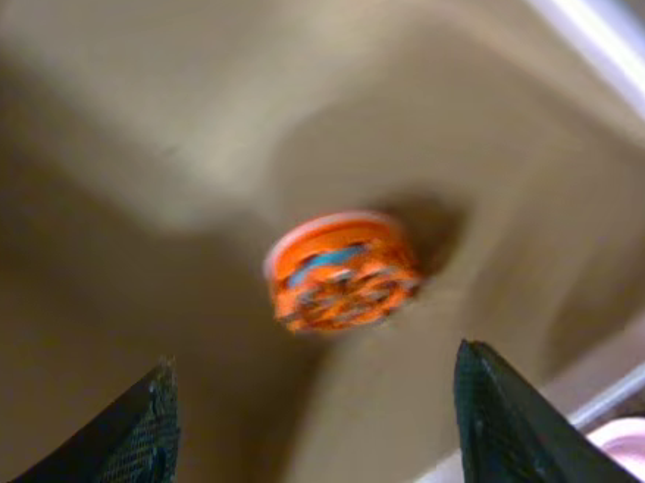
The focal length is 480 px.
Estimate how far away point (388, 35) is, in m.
0.167
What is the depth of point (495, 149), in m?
0.180
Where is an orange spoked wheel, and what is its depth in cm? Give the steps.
Location: (343, 276)
Endpoints: (271, 289), (411, 253)
Span in pixels = √((411 − 271)² + (289 − 253)²) = 145 px
Actual span ≈ 5.3 cm
Distance = focal length × actual span ÷ span in pixels = 480 × 5.3 ÷ 145 = 17.5 cm
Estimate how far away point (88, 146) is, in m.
0.189
